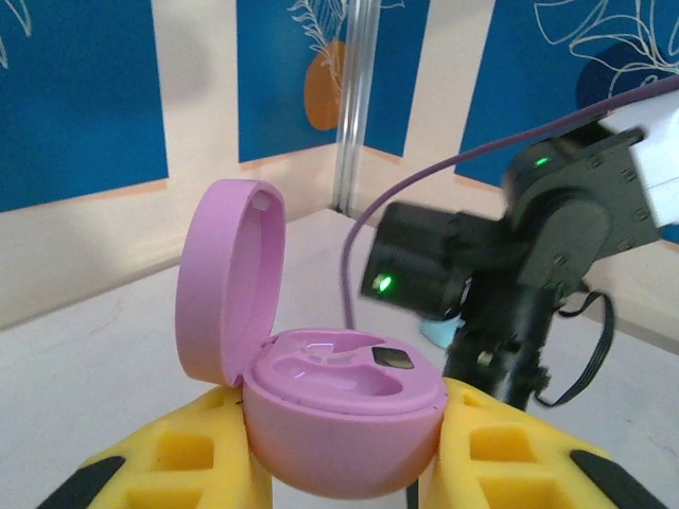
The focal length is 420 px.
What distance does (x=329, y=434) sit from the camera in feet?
0.21

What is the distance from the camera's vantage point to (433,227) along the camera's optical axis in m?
0.26

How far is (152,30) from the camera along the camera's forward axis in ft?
1.67

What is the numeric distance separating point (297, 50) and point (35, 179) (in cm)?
43.9

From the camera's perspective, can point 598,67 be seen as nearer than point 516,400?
No

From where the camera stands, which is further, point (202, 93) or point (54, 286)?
point (202, 93)

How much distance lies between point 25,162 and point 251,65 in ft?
1.10

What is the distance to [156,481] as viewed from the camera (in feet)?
0.18

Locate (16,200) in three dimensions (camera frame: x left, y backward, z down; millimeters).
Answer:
(366, -466, -60)

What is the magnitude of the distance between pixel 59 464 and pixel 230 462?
390 mm

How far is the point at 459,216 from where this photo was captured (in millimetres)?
277

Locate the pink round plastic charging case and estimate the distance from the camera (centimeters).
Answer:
(345, 419), 6.2 centimeters

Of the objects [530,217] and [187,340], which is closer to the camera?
[187,340]

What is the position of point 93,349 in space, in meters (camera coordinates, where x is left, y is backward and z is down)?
(0.278, -0.466, 0.108)

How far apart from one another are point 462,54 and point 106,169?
22.47 inches

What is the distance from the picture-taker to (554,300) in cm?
25.3

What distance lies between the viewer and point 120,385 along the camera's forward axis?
1.397 feet

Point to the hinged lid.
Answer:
(228, 280)

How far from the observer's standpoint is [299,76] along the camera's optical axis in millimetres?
720
